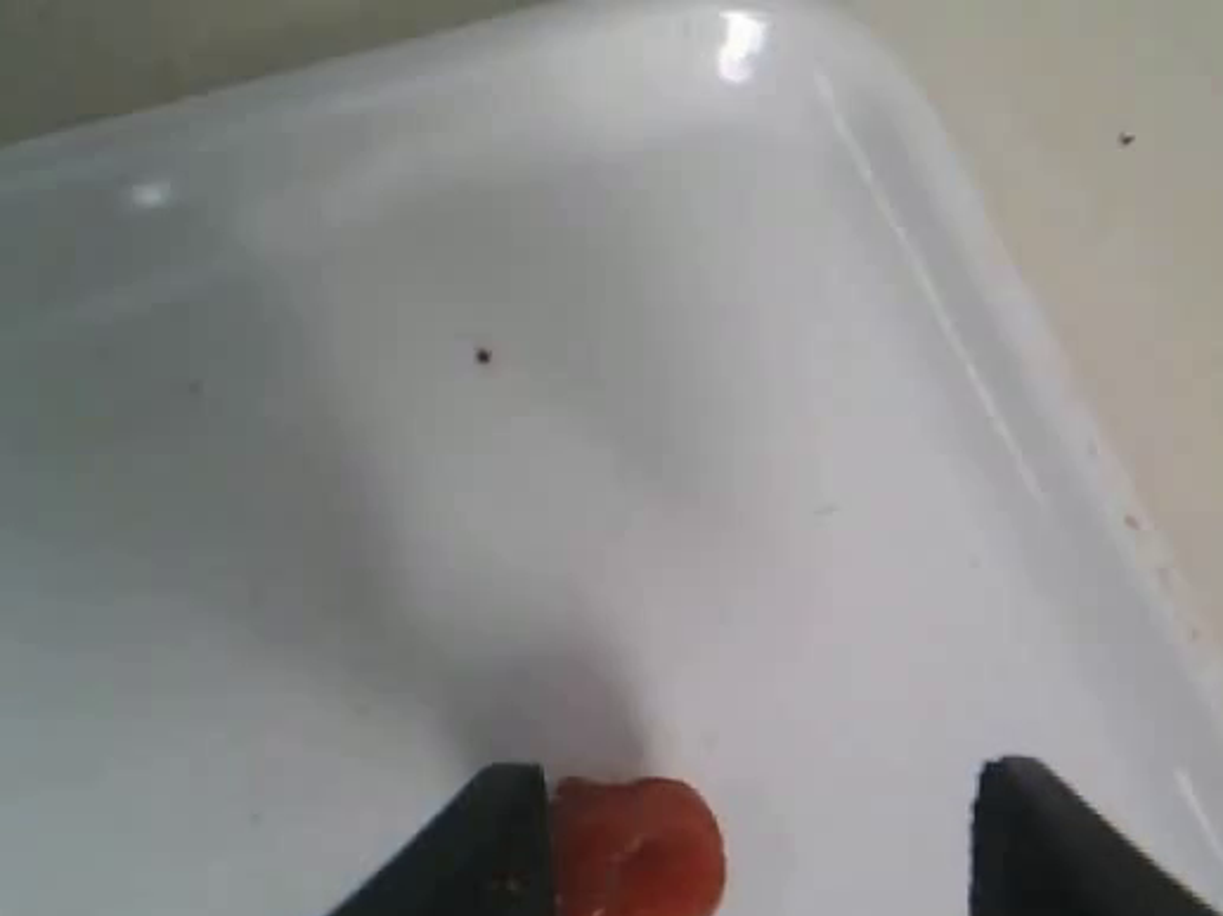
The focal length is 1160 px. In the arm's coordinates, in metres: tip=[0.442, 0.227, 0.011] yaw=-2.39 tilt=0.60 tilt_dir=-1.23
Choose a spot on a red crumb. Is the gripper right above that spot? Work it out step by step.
Red crumb: at (639, 850)
Spot straight below the gripper: (717, 833)
Offset right in the picture ≈ -0.009 m
Offset up in the picture ≈ -0.002 m
Picture right, in the arm's axes = (cos(yaw), sin(yaw)) = (cos(-2.39), sin(-2.39)) = (-0.731, -0.683)
Picture up, in the arm's axes = (-sin(yaw), cos(yaw)) = (0.683, -0.731)
Move = offset right × picture right + offset up × picture up = -0.009 × (-0.731, -0.683) + (-0.002) × (0.683, -0.731) = (0.005, 0.008) m
Goal = tip + move = (0.442, 0.227) + (0.005, 0.008) = (0.447, 0.235) m
Length of the move = √(0.005² + 0.008²) = 0.009 m
Lined up (within 0.02 m)? 0.009 < 0.02, so yes
